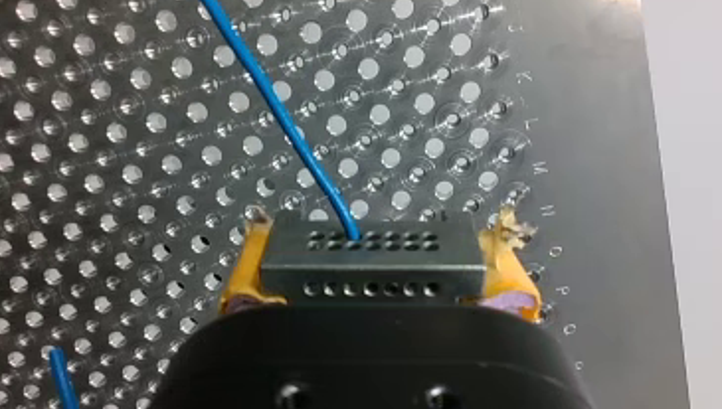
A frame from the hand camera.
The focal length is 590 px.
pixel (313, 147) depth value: 27 cm
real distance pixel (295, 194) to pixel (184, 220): 6 cm
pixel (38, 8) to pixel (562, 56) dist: 23 cm
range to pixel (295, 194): 28 cm
